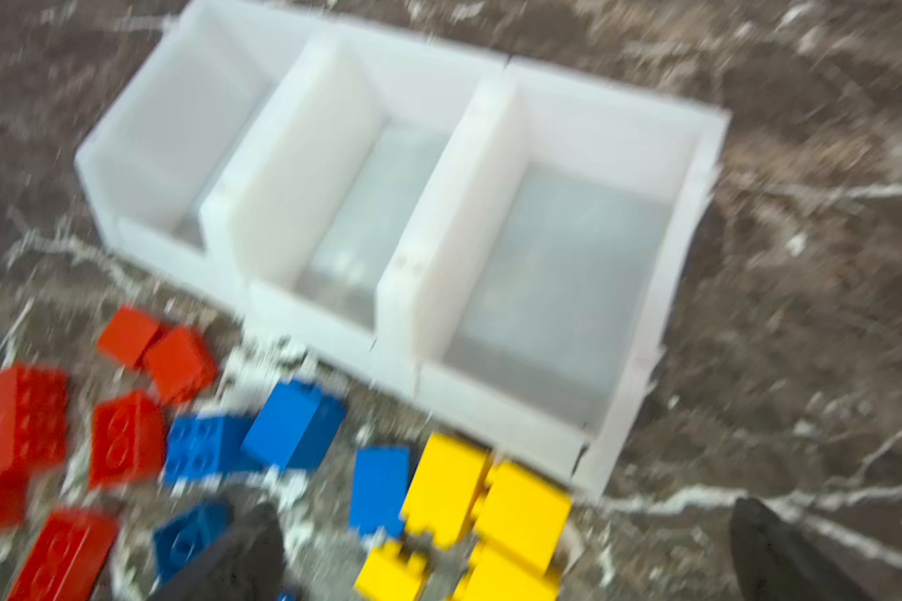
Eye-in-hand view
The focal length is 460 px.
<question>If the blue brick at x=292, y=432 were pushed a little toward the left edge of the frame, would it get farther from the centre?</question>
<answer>Yes</answer>
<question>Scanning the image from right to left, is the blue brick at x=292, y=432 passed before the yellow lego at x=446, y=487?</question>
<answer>No</answer>
